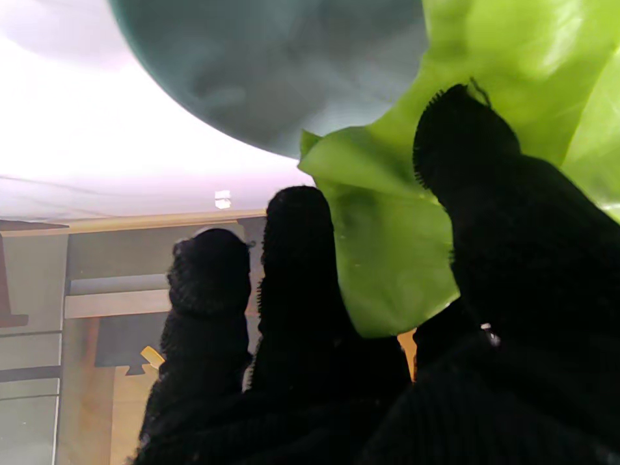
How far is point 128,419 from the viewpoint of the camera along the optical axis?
1.527ft

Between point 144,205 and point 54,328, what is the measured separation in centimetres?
27.2

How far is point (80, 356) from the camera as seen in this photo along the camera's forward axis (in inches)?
19.23

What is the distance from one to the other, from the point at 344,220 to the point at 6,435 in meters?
0.60

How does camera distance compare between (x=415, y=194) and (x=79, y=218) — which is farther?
(x=79, y=218)

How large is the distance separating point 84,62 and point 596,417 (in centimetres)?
15.7

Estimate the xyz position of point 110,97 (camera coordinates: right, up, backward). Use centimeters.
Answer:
(-7.7, 5.2, -14.7)

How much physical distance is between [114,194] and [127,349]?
0.26 meters

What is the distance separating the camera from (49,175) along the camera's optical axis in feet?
0.83

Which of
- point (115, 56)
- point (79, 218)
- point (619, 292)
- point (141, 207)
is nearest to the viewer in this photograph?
point (619, 292)

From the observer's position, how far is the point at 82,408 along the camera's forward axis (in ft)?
1.56

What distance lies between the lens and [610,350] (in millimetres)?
43

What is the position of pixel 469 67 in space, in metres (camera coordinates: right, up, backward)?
(0.036, 0.038, -0.077)

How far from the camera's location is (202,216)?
422 millimetres

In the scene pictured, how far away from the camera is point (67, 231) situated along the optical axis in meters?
0.51

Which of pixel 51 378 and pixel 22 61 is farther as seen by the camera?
pixel 51 378

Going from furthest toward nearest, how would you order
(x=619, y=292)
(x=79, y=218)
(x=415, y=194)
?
1. (x=79, y=218)
2. (x=415, y=194)
3. (x=619, y=292)

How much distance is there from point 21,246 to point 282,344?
565 millimetres

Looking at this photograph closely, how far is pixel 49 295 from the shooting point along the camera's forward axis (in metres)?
0.51

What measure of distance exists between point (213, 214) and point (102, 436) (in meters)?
0.31

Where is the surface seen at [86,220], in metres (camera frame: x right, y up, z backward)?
(-0.264, 0.014, -0.456)

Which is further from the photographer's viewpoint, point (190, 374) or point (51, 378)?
point (51, 378)

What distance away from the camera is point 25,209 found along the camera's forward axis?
1.224 ft
